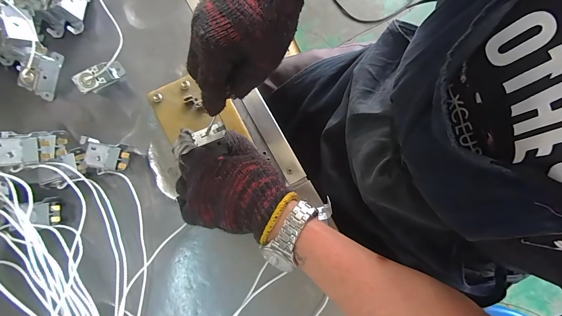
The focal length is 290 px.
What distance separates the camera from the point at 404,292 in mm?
226

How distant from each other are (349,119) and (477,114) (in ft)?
0.621

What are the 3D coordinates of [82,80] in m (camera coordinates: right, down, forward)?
(-0.255, -0.100, 0.370)

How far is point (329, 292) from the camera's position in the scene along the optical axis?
246mm

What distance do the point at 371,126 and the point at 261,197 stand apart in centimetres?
18.9

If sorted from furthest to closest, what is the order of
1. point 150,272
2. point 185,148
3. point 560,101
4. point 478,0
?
point 150,272, point 185,148, point 478,0, point 560,101

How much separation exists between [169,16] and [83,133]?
207mm

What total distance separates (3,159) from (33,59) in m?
0.138

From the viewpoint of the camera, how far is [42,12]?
0.407 metres

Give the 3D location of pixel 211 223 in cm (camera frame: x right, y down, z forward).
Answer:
(-7.6, 7.1, 31.5)

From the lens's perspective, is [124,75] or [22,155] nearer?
[22,155]

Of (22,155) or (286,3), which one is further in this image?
(22,155)

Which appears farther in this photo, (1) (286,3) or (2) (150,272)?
(2) (150,272)

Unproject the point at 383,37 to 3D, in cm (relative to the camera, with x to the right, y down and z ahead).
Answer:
(14.2, -16.7, 40.0)

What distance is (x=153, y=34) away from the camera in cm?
42.1

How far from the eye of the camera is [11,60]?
42.3cm

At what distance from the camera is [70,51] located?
0.441 m

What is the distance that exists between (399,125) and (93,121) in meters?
0.398

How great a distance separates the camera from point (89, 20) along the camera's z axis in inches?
17.41

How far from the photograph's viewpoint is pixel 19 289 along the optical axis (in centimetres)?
34.4

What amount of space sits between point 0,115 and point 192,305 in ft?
1.767

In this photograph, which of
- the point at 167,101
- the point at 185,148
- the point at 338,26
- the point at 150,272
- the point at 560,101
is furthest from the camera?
the point at 338,26

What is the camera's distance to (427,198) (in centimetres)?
29.1
